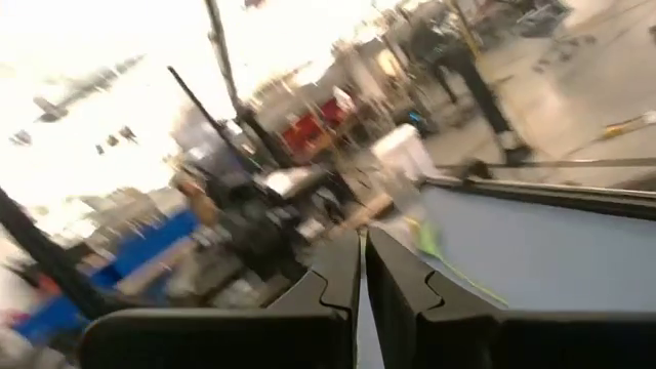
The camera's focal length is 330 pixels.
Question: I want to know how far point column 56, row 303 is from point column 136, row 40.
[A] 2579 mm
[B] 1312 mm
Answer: [A] 2579 mm

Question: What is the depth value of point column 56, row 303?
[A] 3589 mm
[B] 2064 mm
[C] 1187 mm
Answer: [B] 2064 mm

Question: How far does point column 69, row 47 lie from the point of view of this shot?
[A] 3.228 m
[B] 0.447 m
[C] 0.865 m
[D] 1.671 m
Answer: [A] 3.228 m

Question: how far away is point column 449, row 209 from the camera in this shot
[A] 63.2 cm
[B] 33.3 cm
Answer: [A] 63.2 cm

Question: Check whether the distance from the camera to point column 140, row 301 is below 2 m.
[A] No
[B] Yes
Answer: [B] Yes

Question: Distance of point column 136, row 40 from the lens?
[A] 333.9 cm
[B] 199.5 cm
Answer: [A] 333.9 cm

